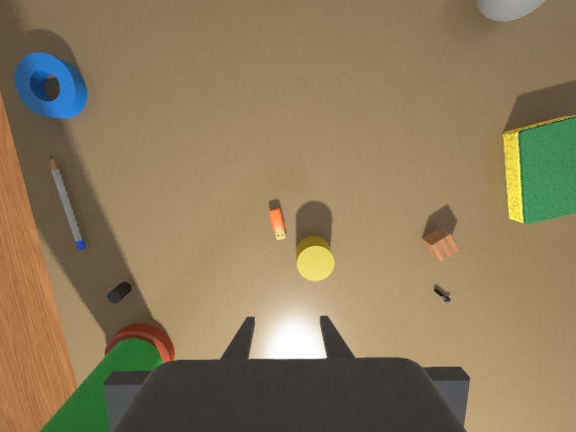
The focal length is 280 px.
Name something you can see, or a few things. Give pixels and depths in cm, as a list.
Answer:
- USB stick [278,223]: 35.1 cm
- sponge [547,168]: 31.5 cm
- bolt [442,295]: 37.7 cm
- cube [440,244]: 34.0 cm
- pencil [66,205]: 35.0 cm
- cap [119,292]: 36.0 cm

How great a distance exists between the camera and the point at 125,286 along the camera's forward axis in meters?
0.373

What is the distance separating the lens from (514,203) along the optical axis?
34.2cm

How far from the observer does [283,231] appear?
35.7 centimetres

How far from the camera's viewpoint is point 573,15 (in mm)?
306

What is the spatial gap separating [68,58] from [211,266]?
28.5 centimetres

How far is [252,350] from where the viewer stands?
40.6 centimetres

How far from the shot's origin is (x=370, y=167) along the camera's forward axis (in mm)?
345

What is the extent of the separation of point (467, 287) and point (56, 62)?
0.557 meters

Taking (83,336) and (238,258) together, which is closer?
(238,258)

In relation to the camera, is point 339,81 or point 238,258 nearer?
point 339,81

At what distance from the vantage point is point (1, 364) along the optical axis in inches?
49.05

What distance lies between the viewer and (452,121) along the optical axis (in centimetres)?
33.2

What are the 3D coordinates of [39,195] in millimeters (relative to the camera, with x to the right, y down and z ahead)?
(-309, -25, 355)

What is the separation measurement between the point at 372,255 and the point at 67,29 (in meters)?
0.436

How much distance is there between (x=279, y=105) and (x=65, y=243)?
32.4cm

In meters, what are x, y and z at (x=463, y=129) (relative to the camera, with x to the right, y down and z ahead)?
(0.206, -0.102, 0.334)
